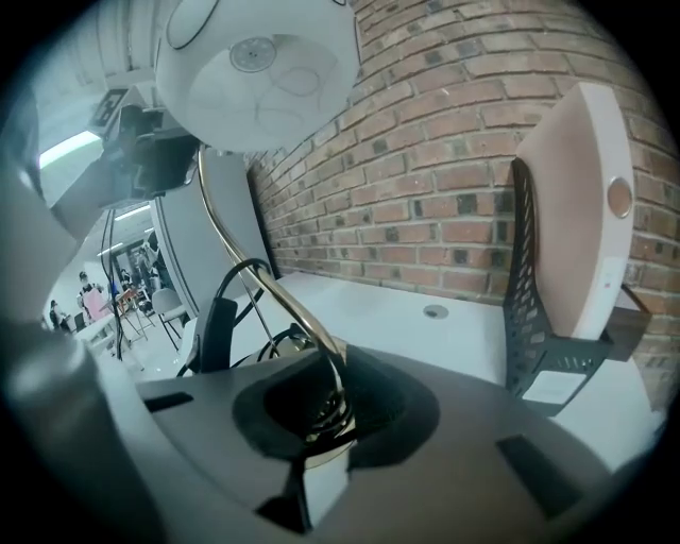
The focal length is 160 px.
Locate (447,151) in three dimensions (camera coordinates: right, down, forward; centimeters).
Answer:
(22.6, -24.8, 25.2)

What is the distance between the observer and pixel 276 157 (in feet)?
2.119

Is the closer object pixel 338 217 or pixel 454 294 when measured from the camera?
pixel 454 294

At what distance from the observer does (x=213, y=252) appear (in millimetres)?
710

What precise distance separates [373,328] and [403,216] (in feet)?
0.936

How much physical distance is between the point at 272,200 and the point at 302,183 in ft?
1.007

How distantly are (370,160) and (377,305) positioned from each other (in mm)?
393

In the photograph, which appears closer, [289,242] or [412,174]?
[412,174]

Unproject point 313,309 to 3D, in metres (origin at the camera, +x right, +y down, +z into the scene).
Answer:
(-0.077, 0.120, 0.472)

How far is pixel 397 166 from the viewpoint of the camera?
0.339 m

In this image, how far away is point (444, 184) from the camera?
287 millimetres

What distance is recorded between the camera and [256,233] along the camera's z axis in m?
0.881

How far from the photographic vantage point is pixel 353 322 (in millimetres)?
375

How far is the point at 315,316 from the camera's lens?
438mm

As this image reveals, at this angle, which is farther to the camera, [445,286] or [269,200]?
[269,200]

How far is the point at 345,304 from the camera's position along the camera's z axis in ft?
1.510

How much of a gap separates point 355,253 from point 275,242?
2.074 feet

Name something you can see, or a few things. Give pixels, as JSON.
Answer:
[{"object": "pale panel", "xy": [582, 202]}]
